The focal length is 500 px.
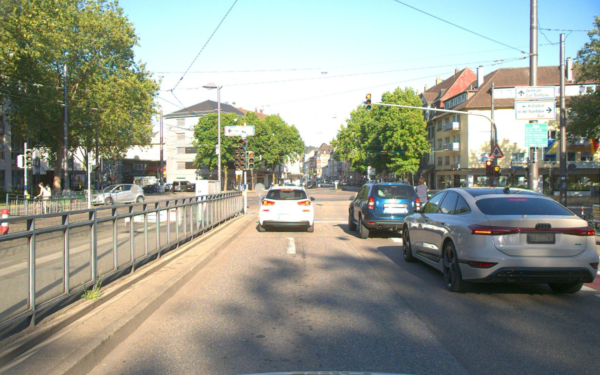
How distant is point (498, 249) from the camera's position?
6591 mm

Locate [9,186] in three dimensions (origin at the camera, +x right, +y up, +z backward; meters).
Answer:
(-34.87, -0.17, -59.53)

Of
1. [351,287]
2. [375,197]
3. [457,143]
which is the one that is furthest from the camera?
[457,143]

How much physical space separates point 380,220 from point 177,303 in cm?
844

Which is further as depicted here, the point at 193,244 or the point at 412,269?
the point at 193,244

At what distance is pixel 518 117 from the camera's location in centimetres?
2275

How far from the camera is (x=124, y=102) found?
51.8 meters

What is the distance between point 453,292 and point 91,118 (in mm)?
49356

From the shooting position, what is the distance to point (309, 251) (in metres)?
11.7

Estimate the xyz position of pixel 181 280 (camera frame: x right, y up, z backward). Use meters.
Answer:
(-1.82, -1.35, -7.45)

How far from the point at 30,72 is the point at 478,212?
5129cm

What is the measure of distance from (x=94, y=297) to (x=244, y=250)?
6.16 metres

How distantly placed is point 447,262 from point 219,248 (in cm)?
529

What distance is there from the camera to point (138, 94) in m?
52.0

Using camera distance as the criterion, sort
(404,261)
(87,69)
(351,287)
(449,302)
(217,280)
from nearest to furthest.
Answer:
1. (449,302)
2. (351,287)
3. (217,280)
4. (404,261)
5. (87,69)

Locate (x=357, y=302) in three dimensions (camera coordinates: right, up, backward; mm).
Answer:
(700, -1481, -6676)

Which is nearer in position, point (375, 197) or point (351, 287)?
point (351, 287)

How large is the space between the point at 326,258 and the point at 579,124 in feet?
143

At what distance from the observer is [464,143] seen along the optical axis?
227 feet

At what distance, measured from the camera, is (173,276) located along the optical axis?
305 inches

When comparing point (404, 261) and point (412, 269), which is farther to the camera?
point (404, 261)

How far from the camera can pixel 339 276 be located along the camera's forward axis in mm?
8548

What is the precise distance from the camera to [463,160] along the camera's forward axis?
69.5 metres
